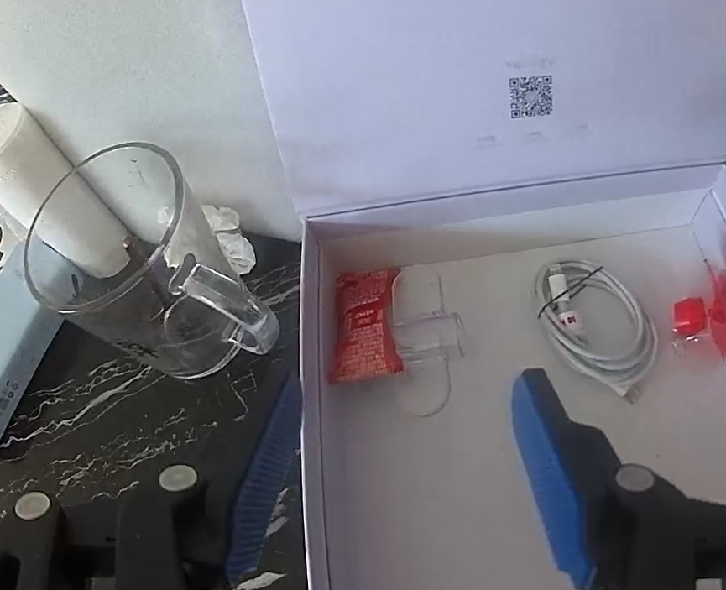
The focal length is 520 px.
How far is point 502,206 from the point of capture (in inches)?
9.45

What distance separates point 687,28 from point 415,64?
0.125 metres

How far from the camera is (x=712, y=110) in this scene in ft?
0.640

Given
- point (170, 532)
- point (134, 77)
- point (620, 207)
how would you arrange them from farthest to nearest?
point (620, 207), point (134, 77), point (170, 532)

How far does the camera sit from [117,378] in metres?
0.292

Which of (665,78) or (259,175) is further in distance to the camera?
(259,175)

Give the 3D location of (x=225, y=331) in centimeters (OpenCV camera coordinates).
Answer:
(-6.9, 1.9, 25.3)

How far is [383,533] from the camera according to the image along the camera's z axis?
22.5 centimetres

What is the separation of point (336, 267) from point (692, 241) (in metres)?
0.206

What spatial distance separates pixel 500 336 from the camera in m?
0.256

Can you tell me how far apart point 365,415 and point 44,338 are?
22.6 cm

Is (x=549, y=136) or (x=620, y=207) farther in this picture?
(x=620, y=207)

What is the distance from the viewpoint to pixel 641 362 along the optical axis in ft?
0.758

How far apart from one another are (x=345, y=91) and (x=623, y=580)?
0.196 metres

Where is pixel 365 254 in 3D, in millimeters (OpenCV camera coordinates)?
(1, -21, 270)

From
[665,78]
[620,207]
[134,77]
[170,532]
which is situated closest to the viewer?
[170,532]

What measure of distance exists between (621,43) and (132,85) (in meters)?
0.224

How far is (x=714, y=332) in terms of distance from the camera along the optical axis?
8.52 inches

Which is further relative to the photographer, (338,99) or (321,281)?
(321,281)

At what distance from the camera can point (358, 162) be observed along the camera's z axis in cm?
22.4

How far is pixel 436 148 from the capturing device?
0.715 feet

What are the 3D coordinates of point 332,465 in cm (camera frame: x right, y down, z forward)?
(-1.4, 7.7, 22.3)

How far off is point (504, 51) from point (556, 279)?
12.2 centimetres
